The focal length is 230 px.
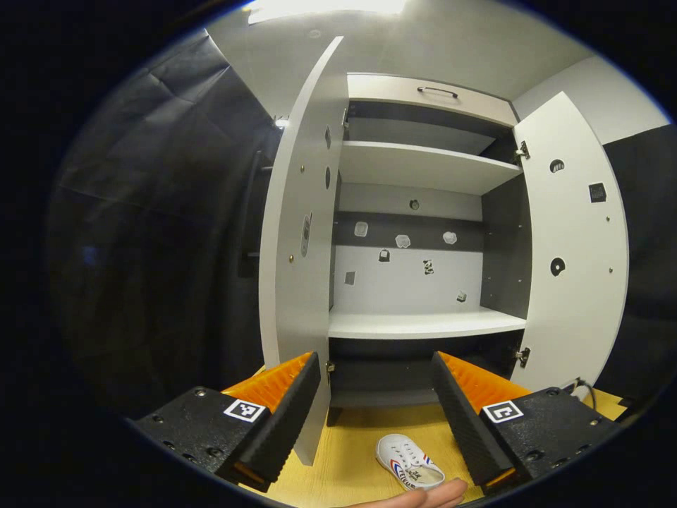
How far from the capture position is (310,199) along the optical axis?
0.246m

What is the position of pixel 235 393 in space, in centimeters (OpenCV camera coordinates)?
(-5.6, 7.8, 8.4)

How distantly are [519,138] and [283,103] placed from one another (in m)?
1.115

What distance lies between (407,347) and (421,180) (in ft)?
1.864

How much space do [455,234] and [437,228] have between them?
2.63 inches

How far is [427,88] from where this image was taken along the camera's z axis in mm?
400

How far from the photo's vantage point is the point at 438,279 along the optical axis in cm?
66.0

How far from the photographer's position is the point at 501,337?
43.1 cm

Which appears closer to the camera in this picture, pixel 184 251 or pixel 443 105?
pixel 443 105

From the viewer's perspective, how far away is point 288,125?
0.179m

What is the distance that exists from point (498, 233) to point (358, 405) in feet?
2.042

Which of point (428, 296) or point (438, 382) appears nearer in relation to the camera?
point (438, 382)

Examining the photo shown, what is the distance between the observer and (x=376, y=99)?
1.372 feet

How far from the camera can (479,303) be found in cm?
64.1

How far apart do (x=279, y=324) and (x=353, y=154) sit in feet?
1.474

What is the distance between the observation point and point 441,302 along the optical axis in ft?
2.170

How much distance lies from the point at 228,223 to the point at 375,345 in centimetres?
73.7

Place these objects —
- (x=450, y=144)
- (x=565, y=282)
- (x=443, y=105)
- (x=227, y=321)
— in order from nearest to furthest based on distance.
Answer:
(x=565, y=282)
(x=443, y=105)
(x=450, y=144)
(x=227, y=321)

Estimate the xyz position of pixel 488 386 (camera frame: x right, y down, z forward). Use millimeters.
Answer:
(72, 78, 75)

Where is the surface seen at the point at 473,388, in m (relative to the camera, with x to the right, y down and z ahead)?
(0.065, 0.080, 0.080)

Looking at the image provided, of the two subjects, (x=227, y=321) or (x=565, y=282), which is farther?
(x=227, y=321)

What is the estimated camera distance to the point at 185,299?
1.915ft

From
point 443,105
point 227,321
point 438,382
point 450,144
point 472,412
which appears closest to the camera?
point 472,412
